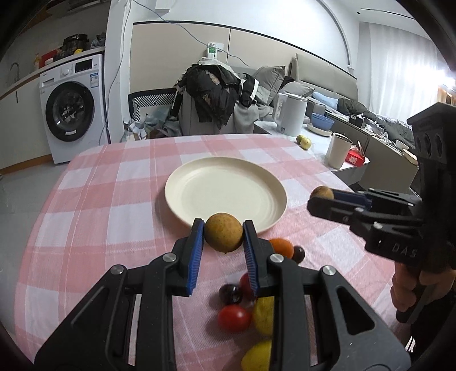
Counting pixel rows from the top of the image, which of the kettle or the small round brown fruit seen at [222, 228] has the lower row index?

the kettle

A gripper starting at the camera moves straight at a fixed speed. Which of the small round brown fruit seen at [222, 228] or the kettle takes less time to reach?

the small round brown fruit

